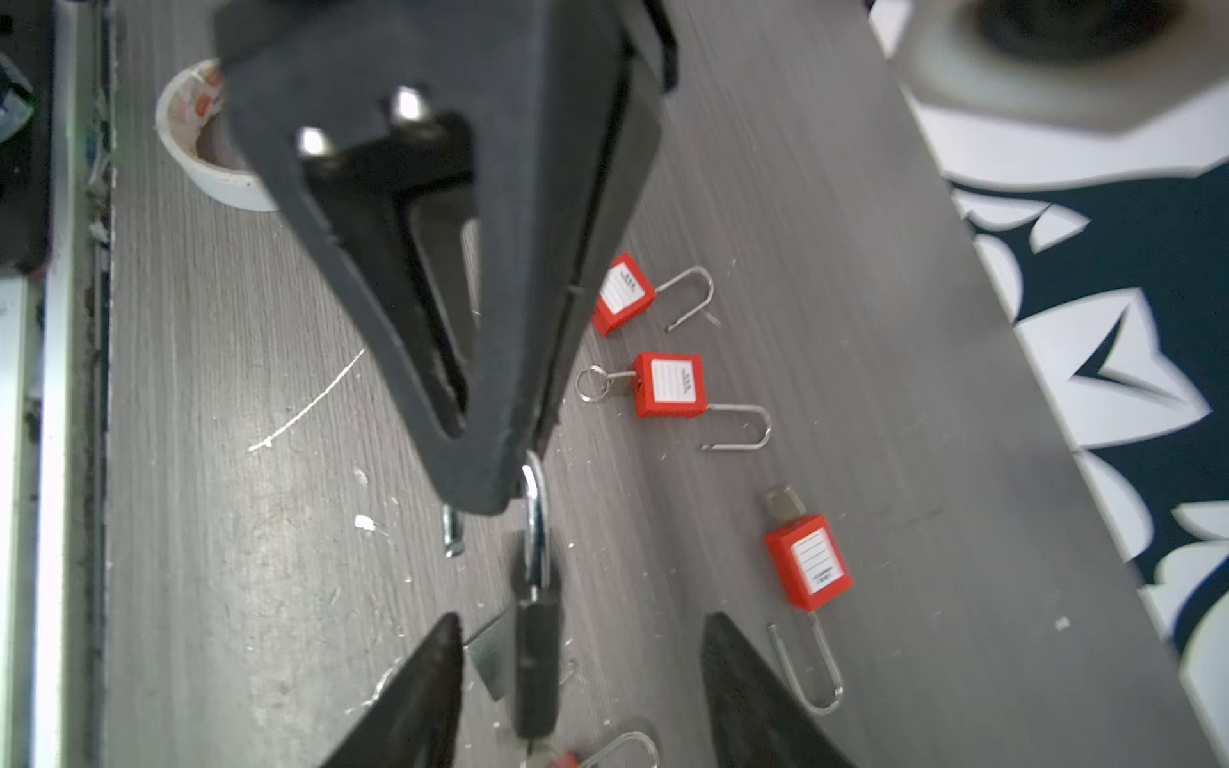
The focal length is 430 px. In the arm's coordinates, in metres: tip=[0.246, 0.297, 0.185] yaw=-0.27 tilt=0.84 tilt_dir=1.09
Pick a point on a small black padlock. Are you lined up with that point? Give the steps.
Small black padlock: pixel (536, 664)
Spot straight below the gripper: (513, 585)
Gap right in the image ~ -0.011 m (as if seen from straight overhead; perspective puts the point's pixel right of the landing spot)
Gap up in the image ~ -0.003 m
Image right, in the arm's axes = (cos(yaw), sin(yaw)) = (cos(-0.27), sin(-0.27)) = (0.964, -0.267)
Image up, in the arm's axes = (-sin(yaw), cos(yaw)) = (0.267, 0.964)
Move = gap right * image right + gap up * image up = -0.011 * (0.964, -0.267) + (-0.003) * (0.267, 0.964) = (-0.011, 0.000) m
Target = tip + move = (0.246, 0.297) + (-0.011, 0.000) = (0.235, 0.297) m
Length of the move = sqrt((-0.011)**2 + 0.000**2) = 0.011 m
Lined up (within 0.02 m)? 0.011 < 0.02, so yes
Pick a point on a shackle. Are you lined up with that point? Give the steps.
Shackle: pixel (536, 525)
Spot straight below the gripper: (513, 585)
Gap right in the image ~ -0.013 m (as if seen from straight overhead; perspective puts the point's pixel right of the landing spot)
Gap up in the image ~ 0.020 m
Image right, in the arm's axes = (cos(yaw), sin(yaw)) = (cos(-0.27), sin(-0.27)) = (0.964, -0.267)
Image up, in the arm's axes = (-sin(yaw), cos(yaw)) = (0.267, 0.964)
Move = gap right * image right + gap up * image up = -0.013 * (0.964, -0.267) + 0.020 * (0.267, 0.964) = (-0.007, 0.023) m
Target = tip + move = (0.246, 0.297) + (-0.007, 0.023) = (0.239, 0.320) m
Length of the move = sqrt((-0.007)**2 + 0.023**2) = 0.024 m
Lined up (within 0.02 m)? 0.024 >= 0.02, so no
